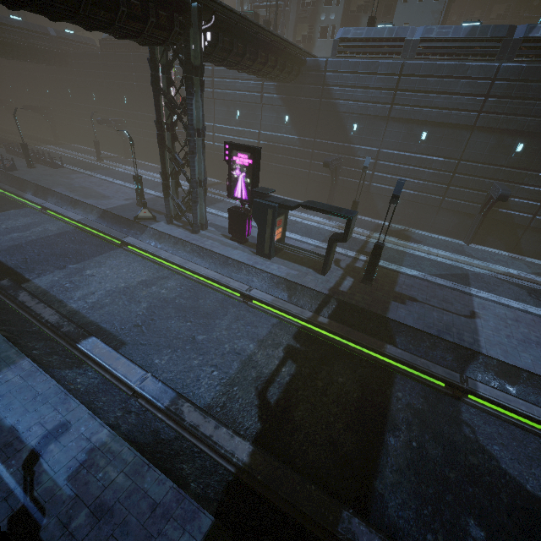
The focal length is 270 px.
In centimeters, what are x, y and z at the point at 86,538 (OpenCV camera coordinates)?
(-380, 555, 559)

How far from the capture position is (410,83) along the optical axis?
20219 millimetres

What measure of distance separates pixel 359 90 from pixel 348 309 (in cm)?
1883

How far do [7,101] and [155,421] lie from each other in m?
66.4

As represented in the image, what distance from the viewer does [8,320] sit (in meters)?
11.5

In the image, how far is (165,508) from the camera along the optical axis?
612 centimetres

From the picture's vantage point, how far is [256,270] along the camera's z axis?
51.8 ft

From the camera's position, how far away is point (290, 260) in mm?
16828

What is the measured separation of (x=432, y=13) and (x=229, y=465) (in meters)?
42.2

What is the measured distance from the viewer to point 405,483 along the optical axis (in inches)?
314

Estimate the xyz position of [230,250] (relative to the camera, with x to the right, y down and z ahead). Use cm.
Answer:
(-256, -126, 1722)

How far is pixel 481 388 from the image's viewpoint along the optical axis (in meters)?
10.3

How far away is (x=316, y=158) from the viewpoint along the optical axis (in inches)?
1017

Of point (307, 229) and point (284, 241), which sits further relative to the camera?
point (307, 229)

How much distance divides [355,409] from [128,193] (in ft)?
83.7

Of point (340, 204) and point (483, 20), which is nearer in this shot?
point (340, 204)

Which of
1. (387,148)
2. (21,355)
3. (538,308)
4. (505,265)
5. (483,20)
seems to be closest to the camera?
(21,355)

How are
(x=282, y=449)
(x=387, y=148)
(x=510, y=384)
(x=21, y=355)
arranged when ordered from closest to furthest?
(x=282, y=449) → (x=21, y=355) → (x=510, y=384) → (x=387, y=148)

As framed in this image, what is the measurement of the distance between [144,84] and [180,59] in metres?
23.6

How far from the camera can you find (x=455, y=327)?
12727mm

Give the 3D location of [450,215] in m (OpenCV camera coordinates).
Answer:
(14.96, -4.61, 22.53)

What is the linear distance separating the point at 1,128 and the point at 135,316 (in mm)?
65450
